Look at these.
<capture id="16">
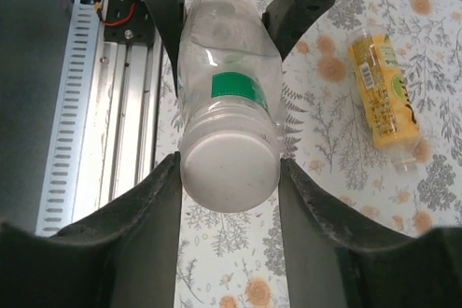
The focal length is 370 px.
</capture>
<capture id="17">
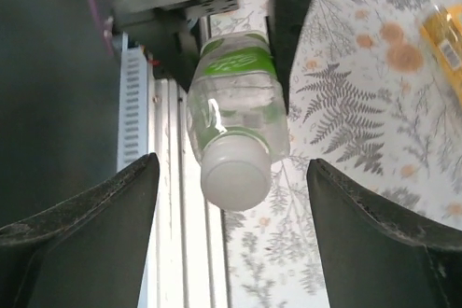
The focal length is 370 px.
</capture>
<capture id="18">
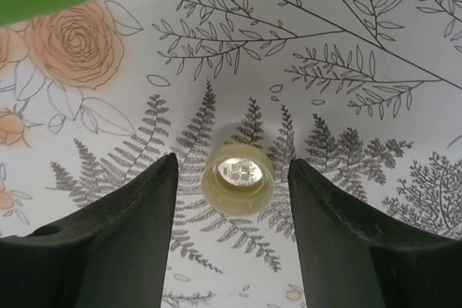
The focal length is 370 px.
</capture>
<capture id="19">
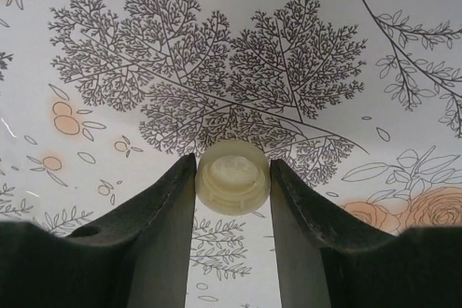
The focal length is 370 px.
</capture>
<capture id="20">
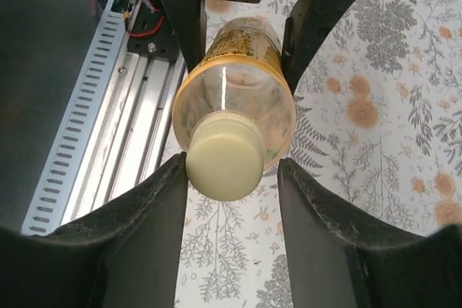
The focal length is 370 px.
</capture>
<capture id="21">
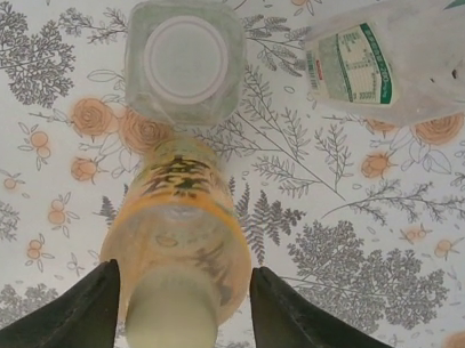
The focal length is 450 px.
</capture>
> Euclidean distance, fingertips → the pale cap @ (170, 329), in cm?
2.0 centimeters
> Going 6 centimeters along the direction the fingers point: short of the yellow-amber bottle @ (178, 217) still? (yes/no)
no
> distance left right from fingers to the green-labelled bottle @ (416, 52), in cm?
right: 8.4 centimeters
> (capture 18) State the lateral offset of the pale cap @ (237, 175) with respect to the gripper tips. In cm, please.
right: 0.2 centimeters
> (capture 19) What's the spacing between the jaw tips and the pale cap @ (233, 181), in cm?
0.7 centimeters
